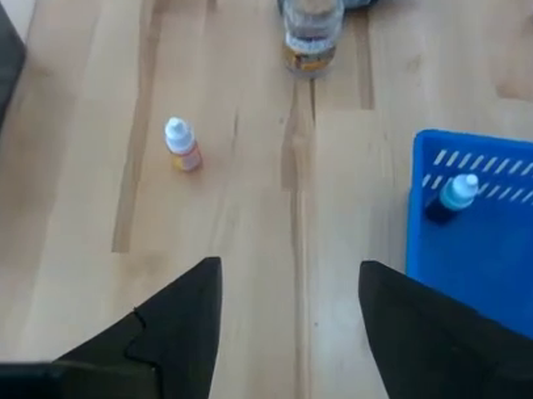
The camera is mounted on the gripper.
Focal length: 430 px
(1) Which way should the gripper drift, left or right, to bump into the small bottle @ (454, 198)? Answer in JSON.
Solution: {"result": "right"}
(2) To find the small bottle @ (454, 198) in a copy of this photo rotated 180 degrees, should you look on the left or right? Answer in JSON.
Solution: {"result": "left"}
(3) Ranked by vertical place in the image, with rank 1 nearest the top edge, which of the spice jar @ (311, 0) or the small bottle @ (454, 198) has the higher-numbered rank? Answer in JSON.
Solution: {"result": "the small bottle"}
